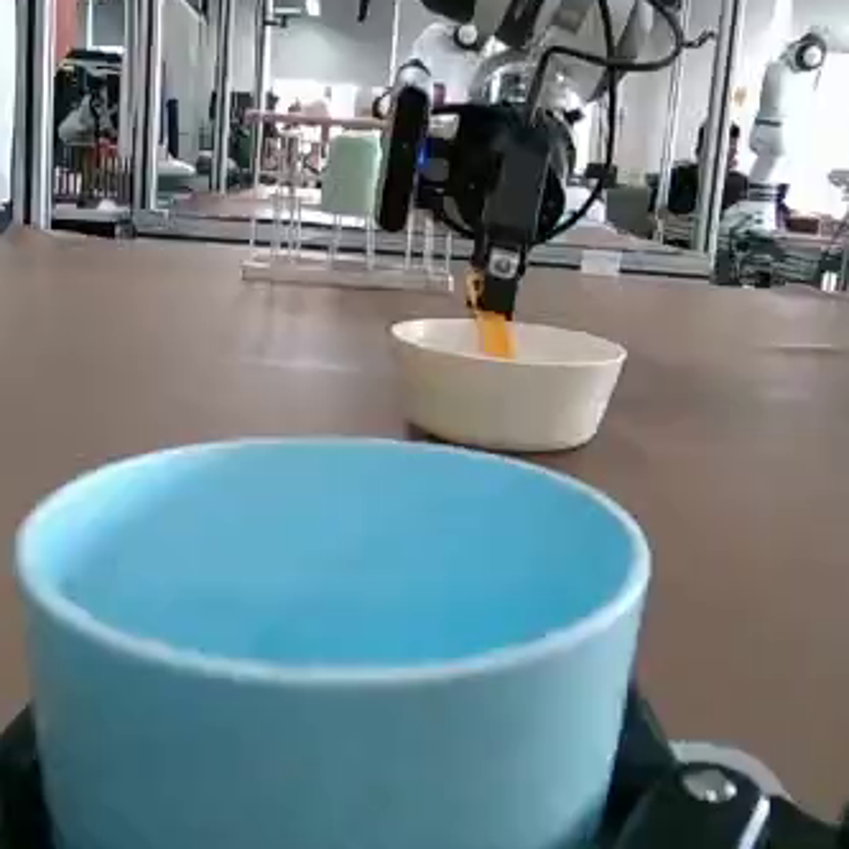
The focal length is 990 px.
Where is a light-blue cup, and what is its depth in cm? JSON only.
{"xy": [291, 796], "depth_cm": 8.7}
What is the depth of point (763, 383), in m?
0.695
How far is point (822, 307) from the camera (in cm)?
121.9
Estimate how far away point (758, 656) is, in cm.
28.2
